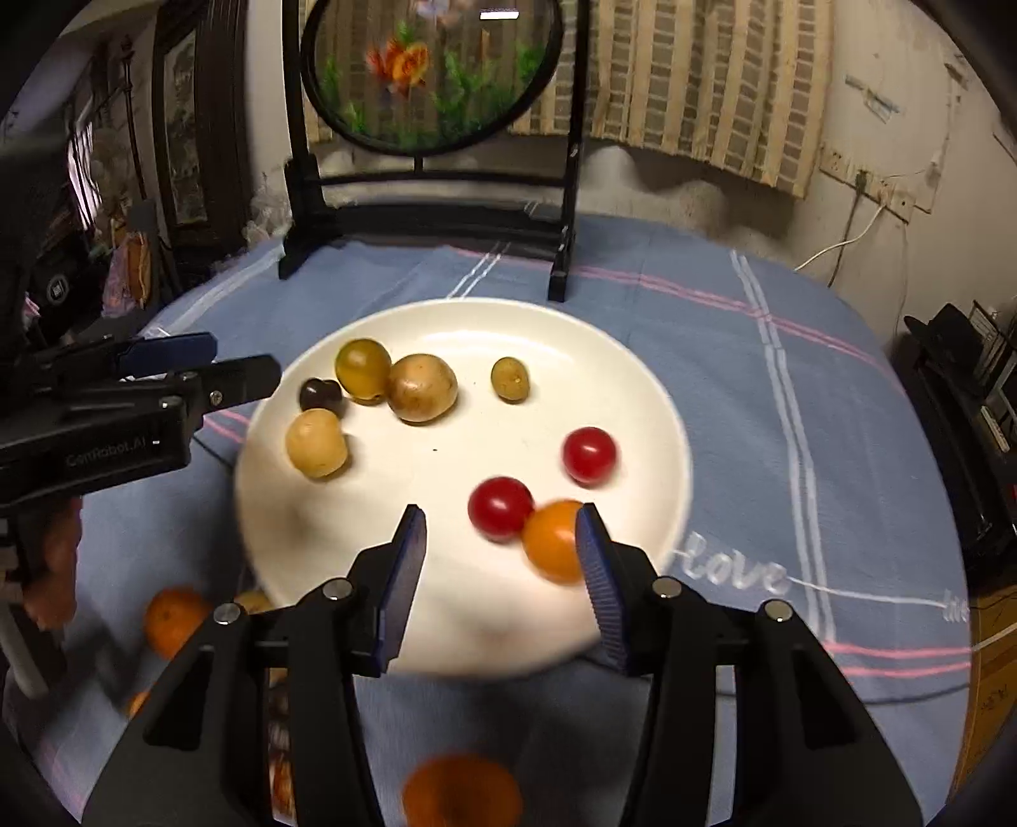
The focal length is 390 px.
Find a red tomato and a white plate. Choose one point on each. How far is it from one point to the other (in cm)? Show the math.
Red tomato: at (499, 506), depth ≈ 17.7 cm
White plate: at (485, 612), depth ≈ 16.5 cm
Offset in the image plane ≈ 5.0 cm
Depth offset = 17.7 - 16.5 = 1.2 cm
Total distance = √(offset in the image plane² + depth offset²) = √(5.0² + 1.2²) = 5.1 cm
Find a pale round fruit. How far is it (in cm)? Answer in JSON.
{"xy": [316, 443], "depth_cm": 19.8}
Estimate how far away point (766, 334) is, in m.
0.315
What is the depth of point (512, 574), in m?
0.180
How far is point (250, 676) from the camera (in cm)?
5.1
